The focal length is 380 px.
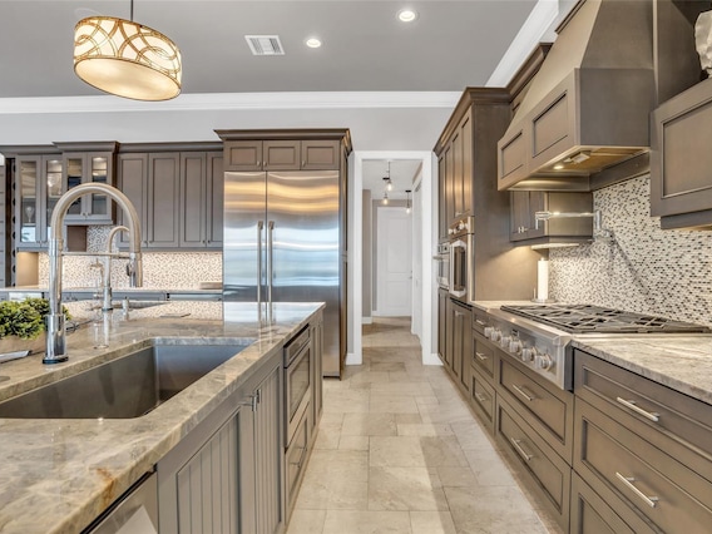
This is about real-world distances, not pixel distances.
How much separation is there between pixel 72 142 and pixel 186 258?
5.79 feet

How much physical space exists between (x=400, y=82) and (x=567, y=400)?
12.2ft

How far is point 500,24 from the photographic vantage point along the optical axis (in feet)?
10.2

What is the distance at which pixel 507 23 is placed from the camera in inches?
122

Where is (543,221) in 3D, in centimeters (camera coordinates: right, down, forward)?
(118, -29, 231)

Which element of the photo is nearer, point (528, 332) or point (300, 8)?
point (528, 332)

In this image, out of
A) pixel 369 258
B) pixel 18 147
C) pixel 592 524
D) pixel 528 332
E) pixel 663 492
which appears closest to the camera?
pixel 663 492

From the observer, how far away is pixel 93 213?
4423mm

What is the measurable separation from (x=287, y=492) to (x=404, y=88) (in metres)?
4.13

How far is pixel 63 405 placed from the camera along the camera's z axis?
1063mm

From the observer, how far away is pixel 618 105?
1.56 m

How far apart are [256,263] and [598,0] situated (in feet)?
10.9

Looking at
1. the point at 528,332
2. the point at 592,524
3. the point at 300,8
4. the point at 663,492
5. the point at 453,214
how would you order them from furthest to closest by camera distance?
the point at 453,214 → the point at 300,8 → the point at 528,332 → the point at 592,524 → the point at 663,492

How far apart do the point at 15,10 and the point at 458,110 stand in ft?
12.1

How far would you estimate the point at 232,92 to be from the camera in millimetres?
4504

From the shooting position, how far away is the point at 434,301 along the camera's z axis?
4490mm

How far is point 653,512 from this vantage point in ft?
3.43

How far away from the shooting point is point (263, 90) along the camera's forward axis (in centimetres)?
445

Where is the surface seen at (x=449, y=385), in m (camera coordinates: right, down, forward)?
(0.94, 1.18, 3.72)

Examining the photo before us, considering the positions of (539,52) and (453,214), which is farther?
(453,214)

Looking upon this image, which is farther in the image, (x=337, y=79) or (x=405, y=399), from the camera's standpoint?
(x=337, y=79)

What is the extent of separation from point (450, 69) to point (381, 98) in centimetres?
91

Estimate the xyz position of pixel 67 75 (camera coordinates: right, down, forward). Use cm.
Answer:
(-311, -206, 418)
